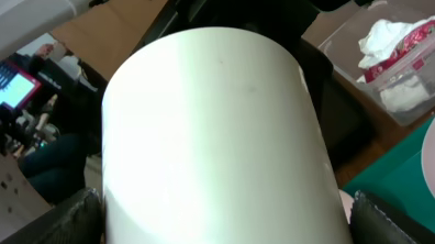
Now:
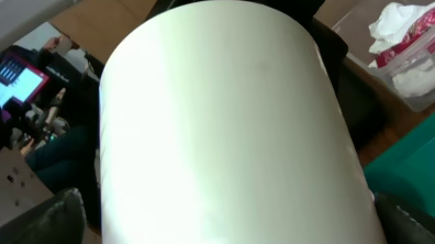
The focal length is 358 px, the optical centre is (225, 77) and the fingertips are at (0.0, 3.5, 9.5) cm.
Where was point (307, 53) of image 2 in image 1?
[291, 77]
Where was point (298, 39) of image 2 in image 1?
[283, 64]
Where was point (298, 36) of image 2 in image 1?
[283, 62]
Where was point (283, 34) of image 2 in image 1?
[270, 60]
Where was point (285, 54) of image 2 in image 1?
[267, 77]
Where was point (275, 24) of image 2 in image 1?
[263, 51]
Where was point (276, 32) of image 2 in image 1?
[263, 58]
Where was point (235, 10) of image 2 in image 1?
[228, 37]
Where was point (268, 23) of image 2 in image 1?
[257, 50]
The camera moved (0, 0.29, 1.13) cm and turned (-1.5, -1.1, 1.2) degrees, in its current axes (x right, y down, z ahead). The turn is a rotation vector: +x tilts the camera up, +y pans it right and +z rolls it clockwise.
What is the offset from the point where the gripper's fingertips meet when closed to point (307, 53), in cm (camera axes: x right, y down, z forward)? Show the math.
Same point in image 1: (291, 77)
Lens distortion: small
Corrected for the turn = (291, 77) rotated by (1.5, 1.1, -1.2) degrees = (298, 66)
Parallax in y = 66 - 53 = 13 px
Pixels from centre = 66 - 77 = -11 px
Depth = (focal length × move down - pixels from centre × move ahead) / parallax = (358 × 0.29 - (-11) × 1.13) / 13 = (103.82 - (-12.43)) / 13 = 116.25 / 13 = 8.9 cm
Right of the camera = (x - centre x) × depth / focal length = (307 - 225) × 8.9 / 358 = 2.0 cm
Down from the camera = (y - centre y) × depth / focal length = (53 - 77) × 8.9 / 358 = -0.6 cm
Offset = (right, down, depth) - fingertips = (2.0, -0.6, 8.9) - (0.0, 3.5, 9.5) = (2.0, -4.1, -0.6) cm
Between the fingers? no
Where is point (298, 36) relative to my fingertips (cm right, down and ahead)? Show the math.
Same point in image 1: (283, 62)
Lens distortion: small
Corrected for the turn = (283, 62) rotated by (1.5, 1.1, -1.2) degrees = (290, 51)
Parallax in y = 51 - 36 = 15 px
Pixels from centre = 51 - 77 = -26 px
Depth = (focal length × move down - pixels from centre × move ahead) / parallax = (358 × 0.29 - (-26) × 1.13) / 15 = (103.82 - (-29.38)) / 15 = 133.2 / 15 = 8.9 cm
Right of the camera = (x - centre x) × depth / focal length = (298 - 225) × 8.9 / 358 = 1.8 cm
Down from the camera = (y - centre y) × depth / focal length = (36 - 77) × 8.9 / 358 = -1.0 cm
Offset = (right, down, depth) - fingertips = (1.8, -1.0, 8.9) - (0.0, 3.5, 9.5) = (1.8, -4.5, -0.6) cm
Between the fingers? no
